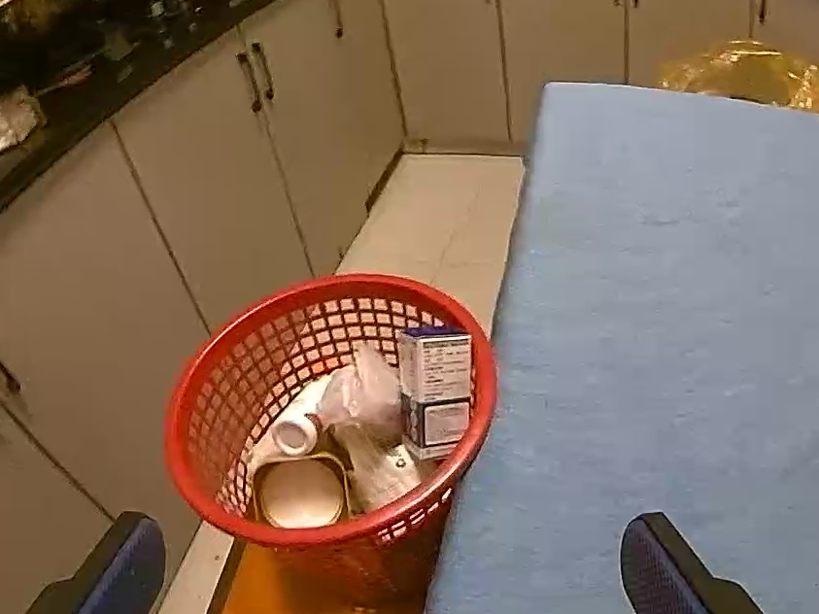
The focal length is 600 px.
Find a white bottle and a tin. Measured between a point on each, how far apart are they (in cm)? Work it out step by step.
White bottle: pixel (299, 423), depth ≈ 37.4 cm
Tin: pixel (299, 490), depth ≈ 39.5 cm
Offset across the image ≈ 4.9 cm
Depth offset = 39.5 − 37.4 = 2.1 cm
Straight-line distance = √(offset across the image² + depth offset²) = √(4.9² + 2.1²) = 5.3 cm
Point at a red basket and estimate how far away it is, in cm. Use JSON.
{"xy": [202, 404], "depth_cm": 39.2}
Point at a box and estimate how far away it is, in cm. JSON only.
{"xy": [434, 389], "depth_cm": 35.8}
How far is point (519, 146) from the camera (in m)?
1.847
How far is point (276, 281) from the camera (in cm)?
130.1
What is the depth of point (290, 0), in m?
1.139
